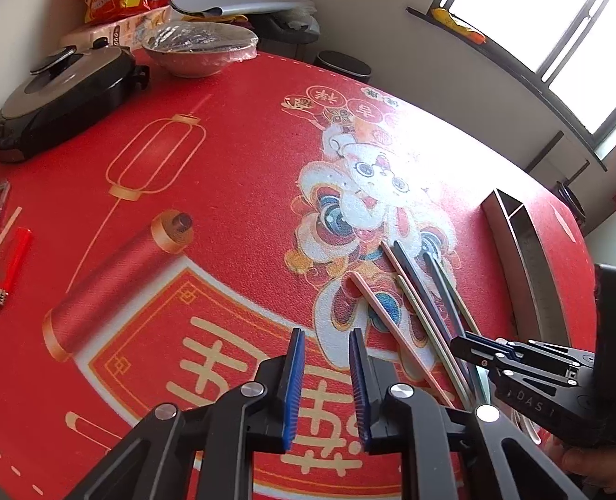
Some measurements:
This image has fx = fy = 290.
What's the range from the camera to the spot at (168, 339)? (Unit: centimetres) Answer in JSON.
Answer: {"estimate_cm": 19.0}
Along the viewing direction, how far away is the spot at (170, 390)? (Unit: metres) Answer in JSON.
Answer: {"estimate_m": 0.171}
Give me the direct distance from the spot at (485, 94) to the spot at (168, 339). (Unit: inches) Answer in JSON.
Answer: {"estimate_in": 59.0}
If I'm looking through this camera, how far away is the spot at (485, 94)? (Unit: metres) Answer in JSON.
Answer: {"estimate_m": 1.027}
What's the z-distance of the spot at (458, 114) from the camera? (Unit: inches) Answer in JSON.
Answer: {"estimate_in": 45.6}
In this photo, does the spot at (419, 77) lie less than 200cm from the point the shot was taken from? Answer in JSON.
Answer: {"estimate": true}
